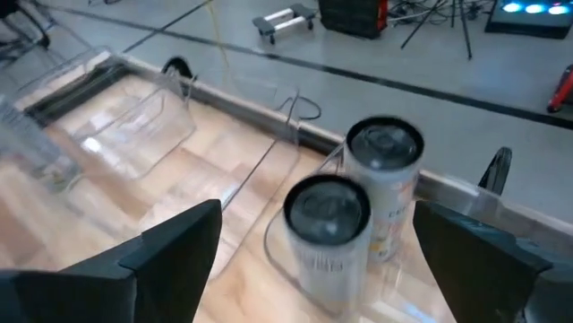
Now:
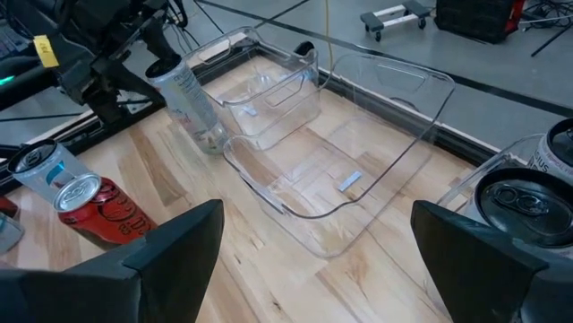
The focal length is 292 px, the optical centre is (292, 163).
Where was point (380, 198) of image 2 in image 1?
[254, 209]
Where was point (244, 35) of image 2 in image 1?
[108, 55]
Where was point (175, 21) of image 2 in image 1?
[35, 40]
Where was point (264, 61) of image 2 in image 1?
[135, 80]
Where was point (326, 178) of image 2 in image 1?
[202, 198]
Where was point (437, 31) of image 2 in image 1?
[325, 31]
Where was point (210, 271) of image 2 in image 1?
on the gripper
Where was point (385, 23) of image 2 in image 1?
[277, 27]
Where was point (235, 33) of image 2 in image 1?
[98, 52]
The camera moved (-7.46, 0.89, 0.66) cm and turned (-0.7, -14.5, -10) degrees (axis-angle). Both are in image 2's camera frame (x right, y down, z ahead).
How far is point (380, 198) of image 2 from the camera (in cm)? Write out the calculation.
Match in image 1: (254, 209)
Lens distortion: small
Without the rotation = (254, 209) rotated by (0.7, 14.5, 10) degrees = (321, 204)
Parallax in x = 321 − 380 = -59 px
Pixels from centre = 321 − 292 = 29 px
Depth = (focal length × move right − pixels from centre × move ahead) ÷ parallax = (292 × (-7.46) − 29 × 0.66) ÷ (-59) = (-2178.32 − 19.14) ÷ (-59) = -2197.46 ÷ (-59) = 37.2 cm
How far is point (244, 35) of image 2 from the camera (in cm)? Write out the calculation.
Match in image 1: (108, 55)
Lens distortion: small
Without the rotation = (108, 55) rotated by (0.7, 14.5, 10) degrees = (217, 41)
Parallax in x = 217 − 244 = -27 px
Pixels from centre = 217 − 292 = -75 px
Depth = (focal length × move right − pixels from centre × move ahead) ÷ parallax = (292 × (-7.46) − (-75) × 0.66) ÷ (-27) = (-2178.32 − (-49.5)) ÷ (-27) = -2128.82 ÷ (-27) = 78.8 cm
